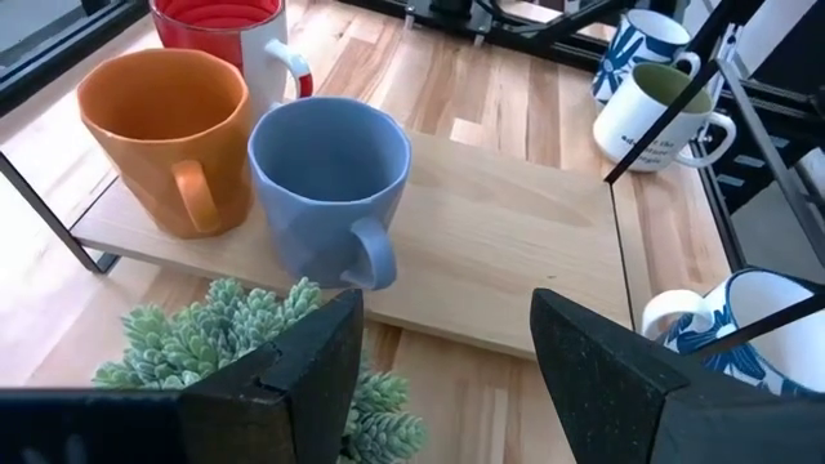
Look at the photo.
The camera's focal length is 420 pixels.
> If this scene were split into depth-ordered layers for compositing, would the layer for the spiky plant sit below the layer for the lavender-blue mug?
No.
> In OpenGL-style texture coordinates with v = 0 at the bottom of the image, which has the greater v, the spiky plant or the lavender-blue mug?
The lavender-blue mug.
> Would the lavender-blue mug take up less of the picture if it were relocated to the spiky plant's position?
No.
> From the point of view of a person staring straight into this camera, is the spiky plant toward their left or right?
Right.
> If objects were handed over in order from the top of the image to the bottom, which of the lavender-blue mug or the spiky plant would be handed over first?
The lavender-blue mug.
